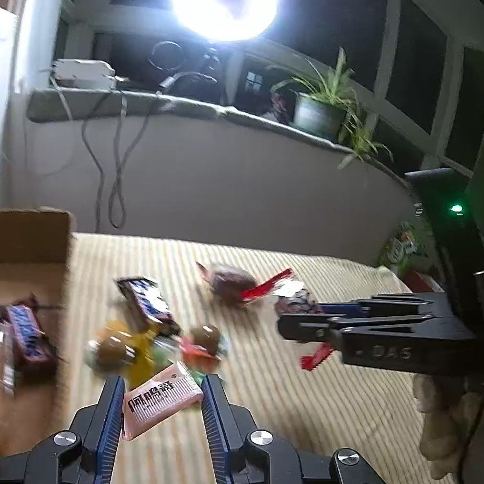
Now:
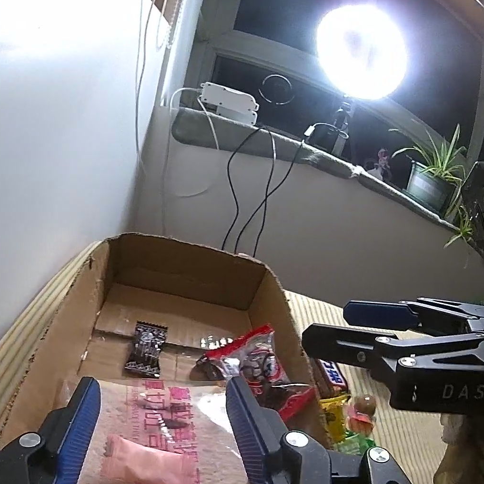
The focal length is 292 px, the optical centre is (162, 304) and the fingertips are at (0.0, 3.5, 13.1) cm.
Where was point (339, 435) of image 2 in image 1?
[152, 373]
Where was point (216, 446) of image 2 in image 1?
out of view
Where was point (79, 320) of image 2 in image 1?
out of view
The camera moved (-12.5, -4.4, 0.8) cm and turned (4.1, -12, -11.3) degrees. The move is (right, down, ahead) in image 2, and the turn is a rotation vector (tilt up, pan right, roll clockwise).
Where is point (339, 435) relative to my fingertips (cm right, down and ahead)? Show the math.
Same point in image 1: (152, 373)
Lens distortion: too large to triangulate
Depth ≈ 19.5 cm
Right of the camera ≈ 14.9 cm
Down from the camera ≈ 11.1 cm
Offset = (right, down, depth) − fingertips = (14.9, 11.1, 19.5) − (0.0, 3.5, 13.1) = (14.9, 7.6, 6.4) cm
Would the fingertips close on that exact spot? no
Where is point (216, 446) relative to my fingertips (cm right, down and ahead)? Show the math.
Same point in image 1: out of view, so can't triangulate
Depth ≈ 15.4 cm
Right of the camera ≈ 3.2 cm
Down from the camera ≈ 8.2 cm
Offset = (right, down, depth) − fingertips = (3.2, 8.2, 15.4) − (0.0, 3.5, 13.1) = (3.2, 4.7, 2.3) cm
Would the fingertips close on that exact spot? no
